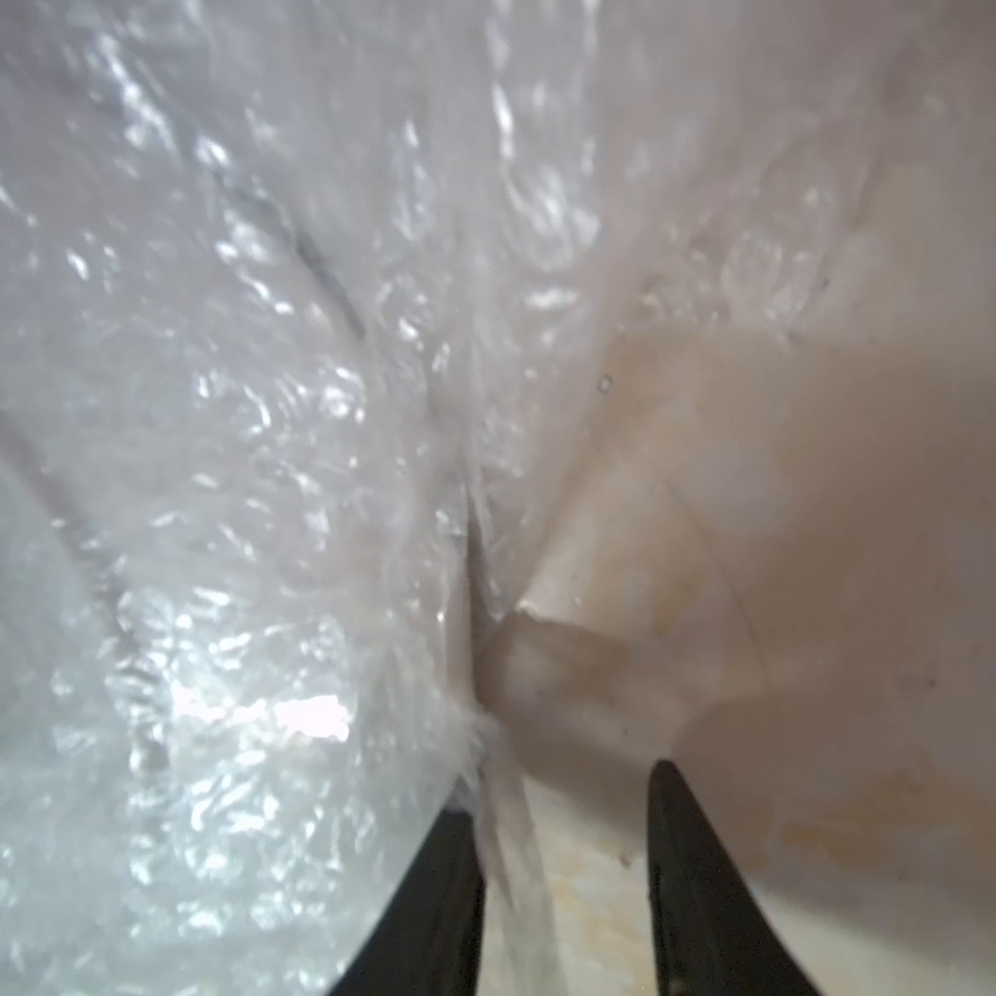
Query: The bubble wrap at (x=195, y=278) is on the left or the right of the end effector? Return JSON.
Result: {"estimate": "left"}
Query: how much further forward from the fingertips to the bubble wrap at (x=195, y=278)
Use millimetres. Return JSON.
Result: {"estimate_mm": 29}
